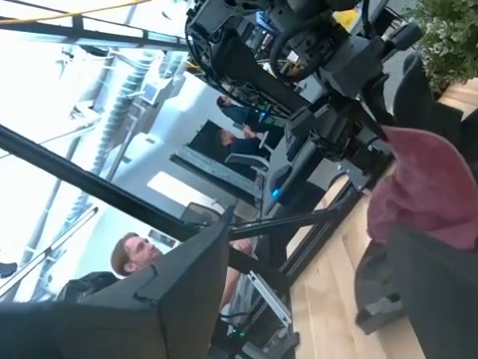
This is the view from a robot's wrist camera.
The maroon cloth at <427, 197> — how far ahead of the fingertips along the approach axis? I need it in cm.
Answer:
25.5 cm
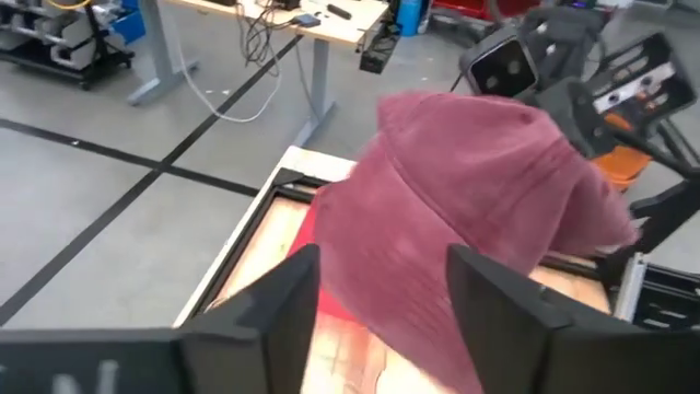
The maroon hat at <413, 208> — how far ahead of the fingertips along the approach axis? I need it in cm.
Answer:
4.2 cm
